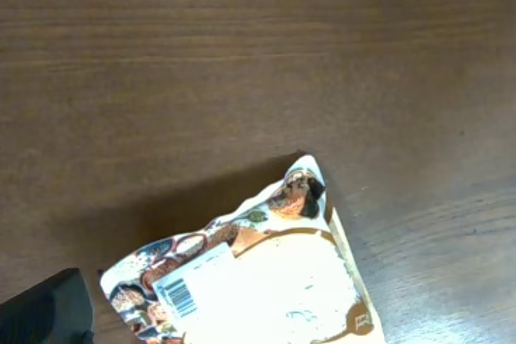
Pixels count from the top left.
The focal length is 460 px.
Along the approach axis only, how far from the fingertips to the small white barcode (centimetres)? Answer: 12.9 centimeters
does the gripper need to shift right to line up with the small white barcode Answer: no
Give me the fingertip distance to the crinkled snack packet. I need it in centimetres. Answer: 21.1 centimeters
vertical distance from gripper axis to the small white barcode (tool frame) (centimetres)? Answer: 13.6 centimeters down
